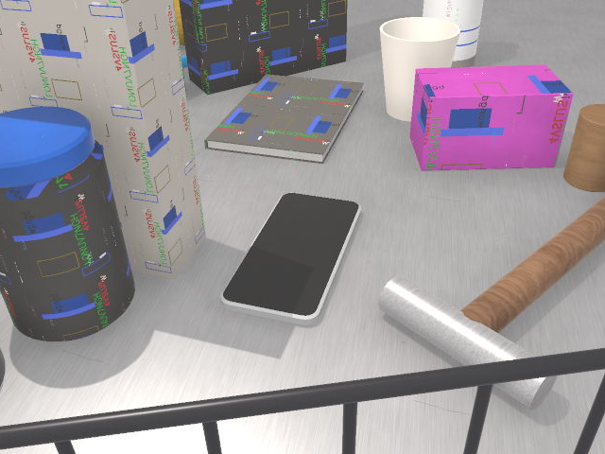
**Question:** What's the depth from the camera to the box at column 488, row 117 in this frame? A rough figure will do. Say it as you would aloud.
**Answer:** Fifty-three centimetres.

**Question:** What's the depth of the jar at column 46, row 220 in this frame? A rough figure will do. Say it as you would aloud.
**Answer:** Thirty-four centimetres.

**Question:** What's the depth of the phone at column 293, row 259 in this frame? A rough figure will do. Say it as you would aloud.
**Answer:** Forty-four centimetres.

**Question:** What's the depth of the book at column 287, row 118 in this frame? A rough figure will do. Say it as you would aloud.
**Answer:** Sixty-three centimetres.

